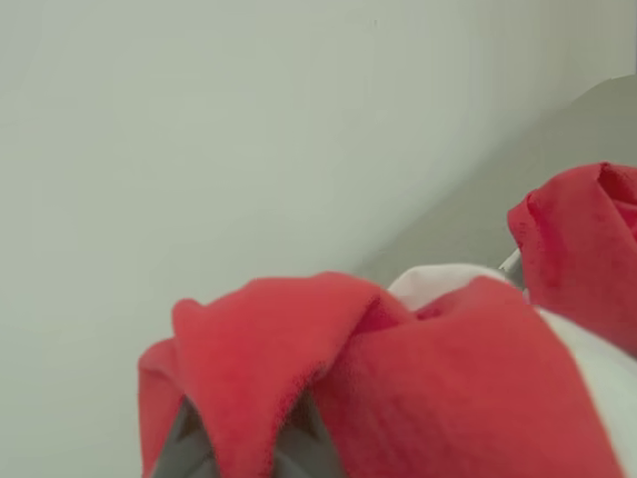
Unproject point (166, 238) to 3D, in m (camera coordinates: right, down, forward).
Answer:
(-0.161, -0.001, 0.561)

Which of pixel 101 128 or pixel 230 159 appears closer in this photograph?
pixel 101 128

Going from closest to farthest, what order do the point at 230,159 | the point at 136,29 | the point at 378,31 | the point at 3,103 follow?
the point at 3,103 → the point at 136,29 → the point at 230,159 → the point at 378,31

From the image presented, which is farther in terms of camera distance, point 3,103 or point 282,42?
point 282,42

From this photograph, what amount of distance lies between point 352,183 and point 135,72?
1.174 ft

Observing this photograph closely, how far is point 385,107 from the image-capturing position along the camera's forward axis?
812 millimetres

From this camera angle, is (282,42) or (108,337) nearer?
(108,337)

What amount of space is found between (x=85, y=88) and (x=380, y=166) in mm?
459

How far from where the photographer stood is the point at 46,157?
459mm

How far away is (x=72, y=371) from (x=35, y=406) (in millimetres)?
47

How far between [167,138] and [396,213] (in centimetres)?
42.5

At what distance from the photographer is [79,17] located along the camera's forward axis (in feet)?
1.533

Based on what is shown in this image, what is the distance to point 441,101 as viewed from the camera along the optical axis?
925 mm

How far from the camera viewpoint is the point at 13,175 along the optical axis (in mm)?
440

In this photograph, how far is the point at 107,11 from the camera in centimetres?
48.6

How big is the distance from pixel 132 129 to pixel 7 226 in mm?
152

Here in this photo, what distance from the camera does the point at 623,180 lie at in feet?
1.337

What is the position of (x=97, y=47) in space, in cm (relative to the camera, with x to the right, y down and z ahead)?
(-20.1, -17.6, 48.3)

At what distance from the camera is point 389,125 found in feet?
2.708

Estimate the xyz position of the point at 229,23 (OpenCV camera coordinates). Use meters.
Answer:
(-0.096, -0.232, 0.590)

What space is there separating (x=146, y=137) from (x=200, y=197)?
9.1 centimetres

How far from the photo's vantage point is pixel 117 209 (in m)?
0.516

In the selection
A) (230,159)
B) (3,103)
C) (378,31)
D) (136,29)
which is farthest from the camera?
(378,31)
